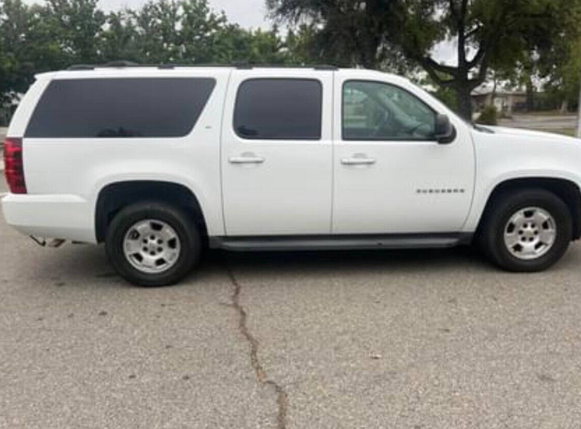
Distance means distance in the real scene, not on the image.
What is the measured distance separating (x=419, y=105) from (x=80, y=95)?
9.43 ft

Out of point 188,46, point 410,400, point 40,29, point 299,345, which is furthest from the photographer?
point 188,46

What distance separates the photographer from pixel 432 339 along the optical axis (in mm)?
3888

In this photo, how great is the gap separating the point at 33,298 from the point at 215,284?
4.97ft

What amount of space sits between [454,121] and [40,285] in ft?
12.9

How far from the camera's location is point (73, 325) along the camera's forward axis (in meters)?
4.20

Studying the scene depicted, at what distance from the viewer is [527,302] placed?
4564mm

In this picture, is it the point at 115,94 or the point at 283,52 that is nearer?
the point at 115,94

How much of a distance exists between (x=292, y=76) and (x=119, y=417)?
3.15m

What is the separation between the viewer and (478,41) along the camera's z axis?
21535mm

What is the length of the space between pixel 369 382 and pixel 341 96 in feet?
8.40

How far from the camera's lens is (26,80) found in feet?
91.9

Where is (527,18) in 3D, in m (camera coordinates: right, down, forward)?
(7.96, -6.57, 19.53)

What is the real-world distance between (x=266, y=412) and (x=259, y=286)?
2.03 m

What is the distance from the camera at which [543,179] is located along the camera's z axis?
5225mm

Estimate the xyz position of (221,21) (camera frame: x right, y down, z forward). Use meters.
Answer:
(-4.14, -11.55, 34.62)

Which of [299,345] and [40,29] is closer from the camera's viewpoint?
[299,345]

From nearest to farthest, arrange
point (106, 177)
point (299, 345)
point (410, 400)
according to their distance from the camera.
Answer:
1. point (410, 400)
2. point (299, 345)
3. point (106, 177)

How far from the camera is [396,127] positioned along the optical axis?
501cm

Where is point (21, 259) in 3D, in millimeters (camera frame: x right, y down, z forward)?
(-2807, 468, 6013)

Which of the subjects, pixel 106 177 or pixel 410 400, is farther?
pixel 106 177

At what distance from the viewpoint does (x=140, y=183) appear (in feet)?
16.0

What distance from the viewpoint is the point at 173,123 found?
481cm
